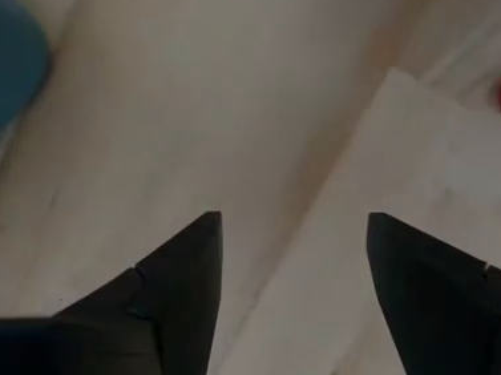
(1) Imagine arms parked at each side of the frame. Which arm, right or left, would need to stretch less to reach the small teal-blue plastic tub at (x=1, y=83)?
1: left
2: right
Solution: 1: left
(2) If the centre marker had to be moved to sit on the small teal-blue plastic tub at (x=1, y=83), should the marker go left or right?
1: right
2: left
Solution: 2: left
